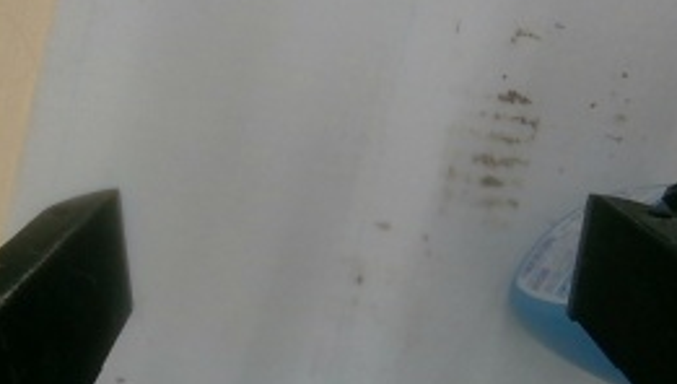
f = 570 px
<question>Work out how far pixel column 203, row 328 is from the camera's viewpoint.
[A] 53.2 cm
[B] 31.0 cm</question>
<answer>[B]</answer>
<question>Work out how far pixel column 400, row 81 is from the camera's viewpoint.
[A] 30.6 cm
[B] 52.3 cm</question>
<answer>[A]</answer>
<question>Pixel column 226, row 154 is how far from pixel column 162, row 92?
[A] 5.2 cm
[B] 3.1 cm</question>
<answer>[A]</answer>
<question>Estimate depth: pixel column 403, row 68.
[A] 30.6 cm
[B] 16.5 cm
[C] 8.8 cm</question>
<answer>[A]</answer>
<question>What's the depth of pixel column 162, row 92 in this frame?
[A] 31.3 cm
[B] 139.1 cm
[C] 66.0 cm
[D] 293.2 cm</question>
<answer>[A]</answer>
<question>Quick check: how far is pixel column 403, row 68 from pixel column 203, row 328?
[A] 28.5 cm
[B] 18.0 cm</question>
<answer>[B]</answer>
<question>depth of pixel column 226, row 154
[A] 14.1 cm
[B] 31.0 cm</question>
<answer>[B]</answer>
